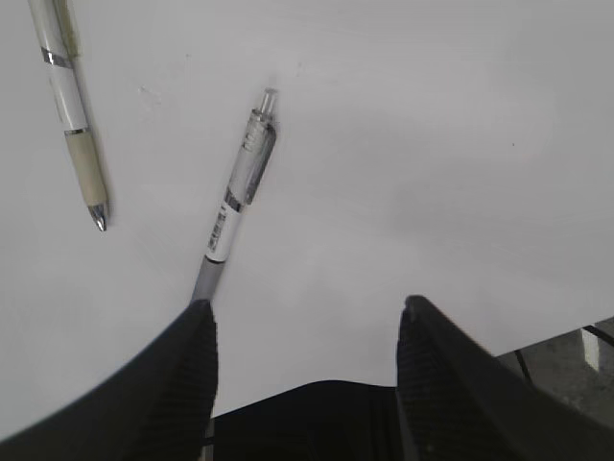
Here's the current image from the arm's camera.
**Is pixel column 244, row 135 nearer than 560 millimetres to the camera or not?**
yes

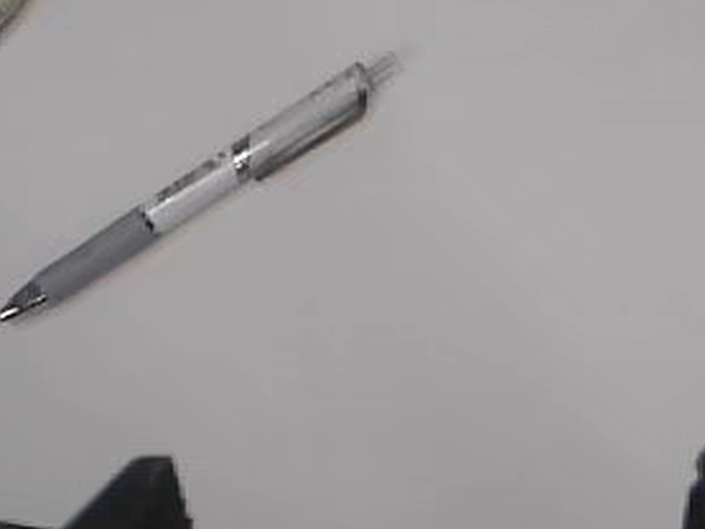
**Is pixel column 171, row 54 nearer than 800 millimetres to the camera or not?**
yes

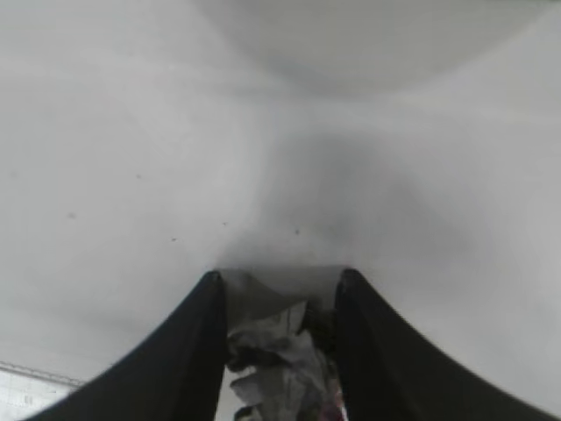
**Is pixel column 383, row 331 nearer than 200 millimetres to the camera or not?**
yes

